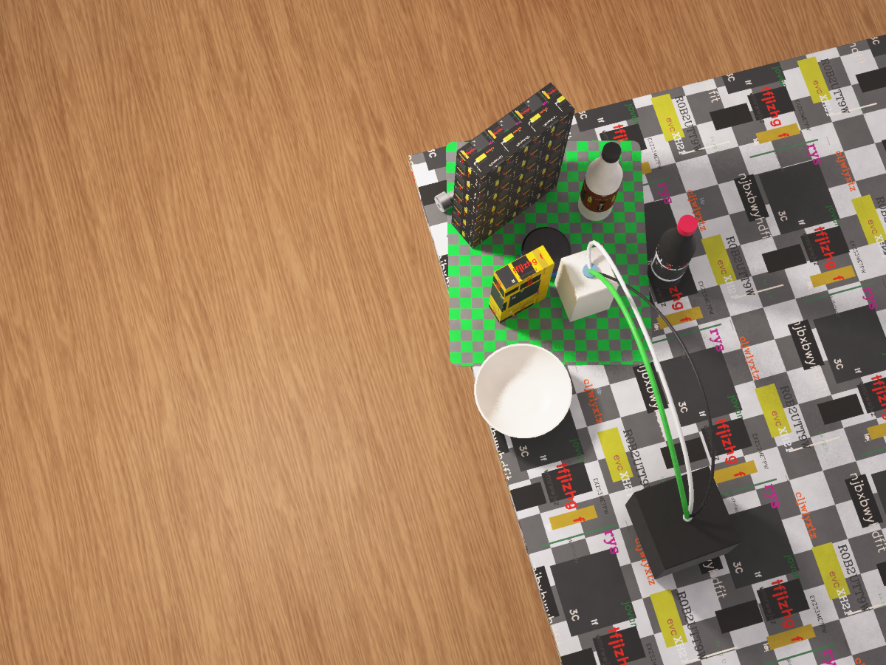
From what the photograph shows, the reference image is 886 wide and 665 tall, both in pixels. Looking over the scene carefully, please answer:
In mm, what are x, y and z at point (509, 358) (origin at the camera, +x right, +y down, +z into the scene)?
(112, 44, 2544)

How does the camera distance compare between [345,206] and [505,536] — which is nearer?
[505,536]

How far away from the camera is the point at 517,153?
7.723 feet

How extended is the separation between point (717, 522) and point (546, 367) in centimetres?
38.5

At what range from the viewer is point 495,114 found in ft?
12.129

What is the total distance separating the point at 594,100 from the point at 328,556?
1281mm

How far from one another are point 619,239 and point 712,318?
0.697 ft

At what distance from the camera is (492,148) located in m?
2.346

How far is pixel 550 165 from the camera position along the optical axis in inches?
99.60

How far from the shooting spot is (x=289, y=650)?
10.840 ft

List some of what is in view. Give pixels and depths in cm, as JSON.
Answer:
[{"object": "box", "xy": [520, 284], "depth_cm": 243.6}]

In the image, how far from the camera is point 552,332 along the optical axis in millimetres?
2585

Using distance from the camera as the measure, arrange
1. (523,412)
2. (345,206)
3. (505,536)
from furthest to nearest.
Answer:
(345,206)
(505,536)
(523,412)

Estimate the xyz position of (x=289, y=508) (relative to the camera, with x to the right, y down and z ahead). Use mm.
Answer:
(-344, 394, 3397)

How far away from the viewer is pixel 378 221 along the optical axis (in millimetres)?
3607

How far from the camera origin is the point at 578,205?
2.650 metres

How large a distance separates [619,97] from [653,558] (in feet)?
5.266

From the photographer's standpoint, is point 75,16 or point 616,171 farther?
point 75,16
